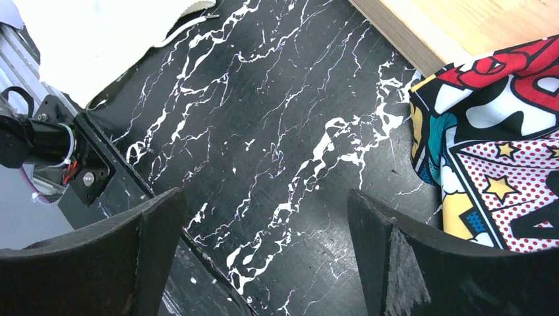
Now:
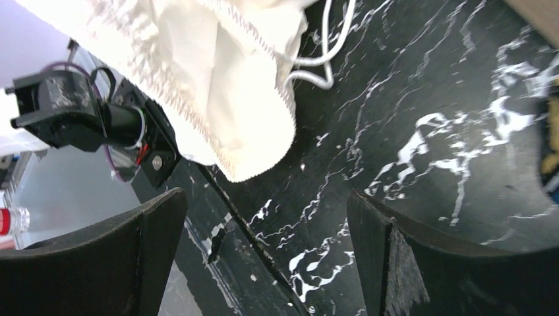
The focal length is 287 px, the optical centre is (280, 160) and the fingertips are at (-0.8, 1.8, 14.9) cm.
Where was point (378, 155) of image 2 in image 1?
[297, 155]
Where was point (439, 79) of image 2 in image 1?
[339, 91]
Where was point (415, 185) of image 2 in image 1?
[327, 177]
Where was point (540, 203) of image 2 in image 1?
[414, 181]
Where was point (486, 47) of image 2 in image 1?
[369, 66]
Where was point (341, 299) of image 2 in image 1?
[274, 284]
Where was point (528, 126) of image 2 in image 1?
[401, 124]
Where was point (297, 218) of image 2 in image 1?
[232, 217]
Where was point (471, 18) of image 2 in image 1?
[357, 44]
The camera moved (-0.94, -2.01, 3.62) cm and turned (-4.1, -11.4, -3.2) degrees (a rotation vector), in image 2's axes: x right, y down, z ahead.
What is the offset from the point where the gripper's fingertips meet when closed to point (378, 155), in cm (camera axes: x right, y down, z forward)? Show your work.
Match in image 1: (297, 155)
Lens distortion: small
Corrected for the turn = (297, 155) rotated by (4.1, 11.4, 3.2) degrees = (357, 136)
Disparity in x = 357 - 378 = -21 px
Pixels from centre = 357 - 280 = 77 px
Depth = (focal length * move right - pixels from centre * move ahead) / disparity = (287 * (-0.94) - 77 * 3.62) / (-21) = (-269.78 - 278.74) / (-21) = -548.52 / (-21) = 26.1 cm
Right of the camera = (x - centre x) * depth / focal length = (378 - 280) * 26.1 / 287 = 8.9 cm
Down from the camera = (y - centre y) * depth / focal length = (155 - 160) * 26.1 / 287 = -0.5 cm
Offset = (right, down, depth) - fingertips = (8.9, -0.5, 26.1) - (-0.8, 1.8, 14.9) = (9.7, -2.3, 11.2) cm
Between the fingers? no
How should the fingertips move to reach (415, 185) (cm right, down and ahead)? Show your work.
Match in image 1: (327, 177)
Lens distortion: small
Corrected for the turn = (327, 177) rotated by (4.1, 11.4, 3.2) degrees = (388, 161)
Disparity in x = 388 - 415 = -27 px
Pixels from centre = 388 - 280 = 108 px
Depth = (focal length * move right - pixels from centre * move ahead) / disparity = (287 * (-0.94) - 108 * 3.62) / (-27) = (-269.78 - 390.96) / (-27) = -660.74 / (-27) = 24.5 cm
Right of the camera ~ 11.7 cm
Down from the camera ~ 2.2 cm
Offset = (right, down, depth) - fingertips = (11.7, 2.2, 24.5) - (-0.8, 1.8, 14.9) = (12.5, 0.4, 9.6) cm
Between the fingers? no
